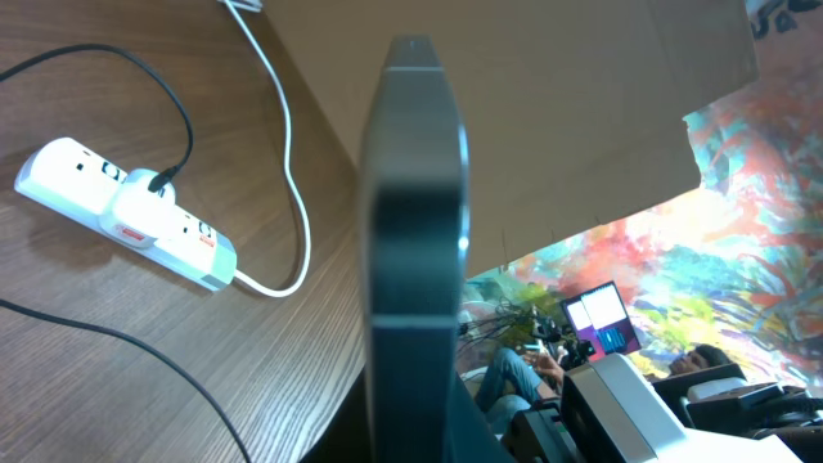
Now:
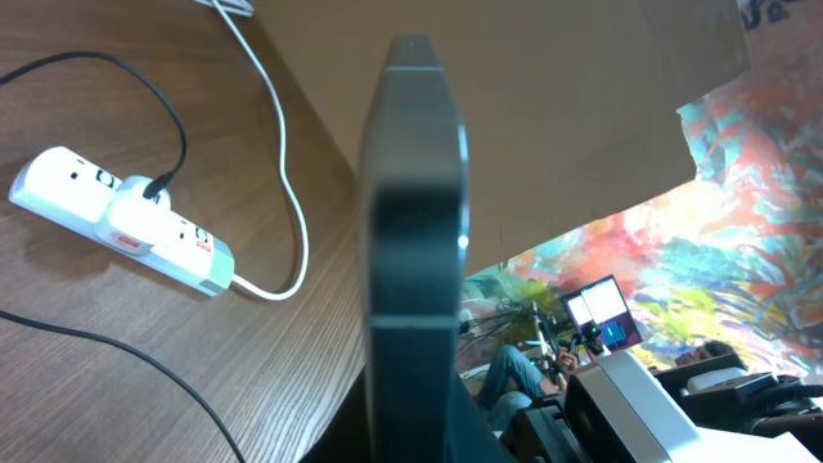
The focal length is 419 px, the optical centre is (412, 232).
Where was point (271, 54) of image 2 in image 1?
[279, 51]
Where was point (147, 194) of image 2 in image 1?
[152, 188]
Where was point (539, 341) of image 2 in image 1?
[537, 345]
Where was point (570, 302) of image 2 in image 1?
[569, 307]
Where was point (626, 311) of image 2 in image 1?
[626, 318]
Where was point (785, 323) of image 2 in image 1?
[784, 334]
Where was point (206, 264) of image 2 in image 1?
[209, 259]
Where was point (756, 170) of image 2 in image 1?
[760, 180]
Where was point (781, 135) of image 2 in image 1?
[785, 146]
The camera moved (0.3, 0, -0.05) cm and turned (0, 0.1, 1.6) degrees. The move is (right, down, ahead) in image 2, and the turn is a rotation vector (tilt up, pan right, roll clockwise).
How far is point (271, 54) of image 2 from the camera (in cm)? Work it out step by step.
Same point in image 1: (279, 51)
Lens distortion: small
Without the rotation = (279, 51) rotated by (0, -0.1, -1.6) degrees = (273, 55)
Parallax in x = 273 - 271 = 2 px, too small to triangulate
Estimated depth: about 83.1 cm
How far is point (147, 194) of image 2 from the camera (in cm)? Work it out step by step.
Same point in image 1: (152, 188)
Lens distortion: small
Without the rotation = (152, 188) rotated by (0, -0.1, -1.6) degrees = (150, 195)
Parallax in x = 150 - 147 = 3 px, too small to triangulate
Estimated depth: about 37.3 cm
